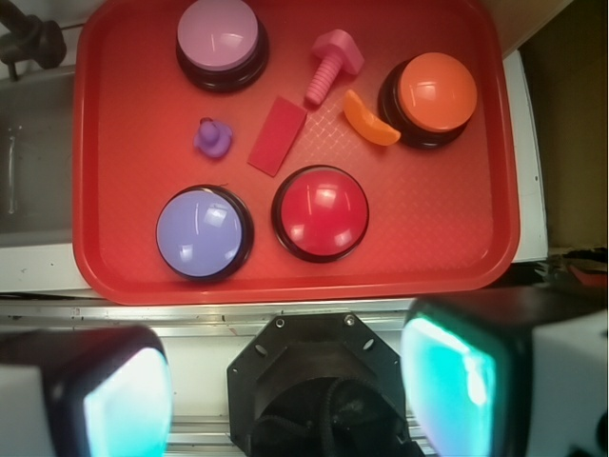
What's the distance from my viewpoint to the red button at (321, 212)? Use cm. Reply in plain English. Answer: In camera coordinates, the red button at (321, 212) has a depth of 25.9 cm.
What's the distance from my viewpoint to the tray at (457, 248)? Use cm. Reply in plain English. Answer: In camera coordinates, the tray at (457, 248) has a depth of 29.1 cm.
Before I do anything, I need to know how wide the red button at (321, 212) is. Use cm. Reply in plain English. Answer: From the image, the width of the red button at (321, 212) is estimated at 8.2 cm.
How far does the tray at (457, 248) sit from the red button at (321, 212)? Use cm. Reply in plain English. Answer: The direct distance between the red button at (321, 212) and the tray at (457, 248) works out to 13.9 cm.
